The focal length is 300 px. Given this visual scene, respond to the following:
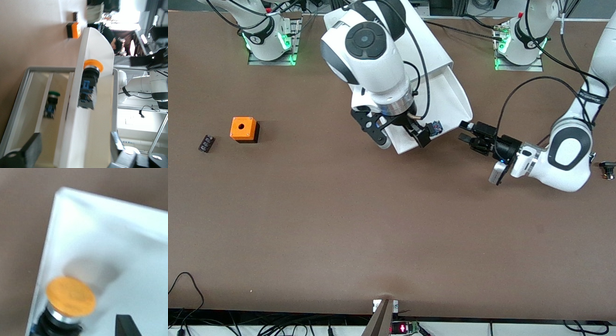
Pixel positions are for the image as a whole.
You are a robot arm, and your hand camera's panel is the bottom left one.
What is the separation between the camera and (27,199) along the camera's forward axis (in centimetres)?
43.9

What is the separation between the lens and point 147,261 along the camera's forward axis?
0.744 ft

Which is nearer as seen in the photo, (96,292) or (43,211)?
(96,292)

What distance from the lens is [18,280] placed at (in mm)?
500

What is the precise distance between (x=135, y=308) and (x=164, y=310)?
2.1cm

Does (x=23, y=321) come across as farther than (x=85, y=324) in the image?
Yes

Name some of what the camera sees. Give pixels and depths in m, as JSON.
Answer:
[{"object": "button", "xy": [60, 325], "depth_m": 0.249}]

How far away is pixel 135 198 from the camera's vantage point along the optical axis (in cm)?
43.0

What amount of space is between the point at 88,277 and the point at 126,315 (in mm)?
99

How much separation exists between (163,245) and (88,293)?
0.230ft

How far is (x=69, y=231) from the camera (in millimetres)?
226

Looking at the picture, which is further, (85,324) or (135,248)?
(85,324)

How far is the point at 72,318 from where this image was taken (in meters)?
0.245

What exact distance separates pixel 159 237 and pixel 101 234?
0.042 m

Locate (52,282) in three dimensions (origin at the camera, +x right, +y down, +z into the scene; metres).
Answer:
(-0.026, 0.024, 0.246)

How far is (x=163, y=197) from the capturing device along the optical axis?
426 mm

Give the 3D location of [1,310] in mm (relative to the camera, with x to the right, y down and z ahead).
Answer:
(-146, 103, 529)

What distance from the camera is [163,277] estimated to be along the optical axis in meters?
0.232
